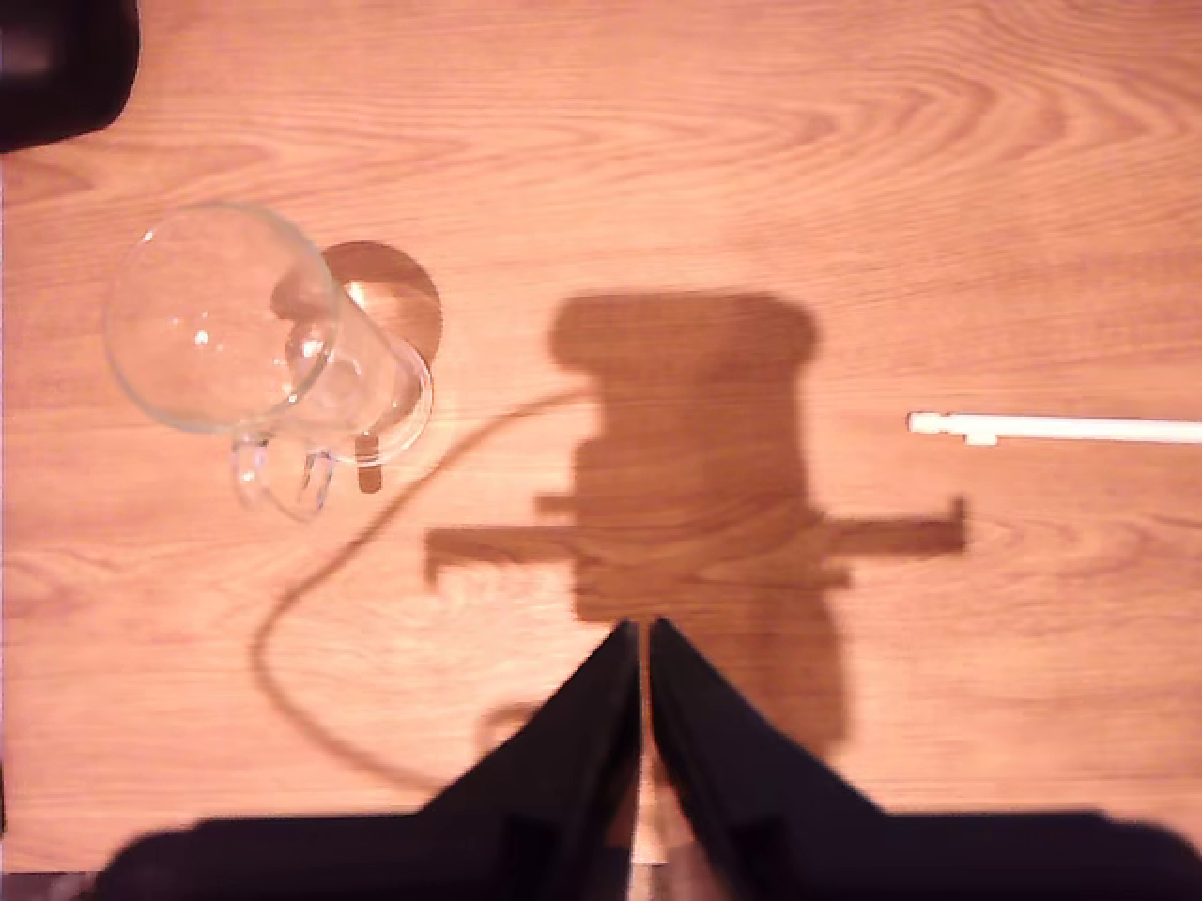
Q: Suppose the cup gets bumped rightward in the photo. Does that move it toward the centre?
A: yes
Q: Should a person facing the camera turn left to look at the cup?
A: no
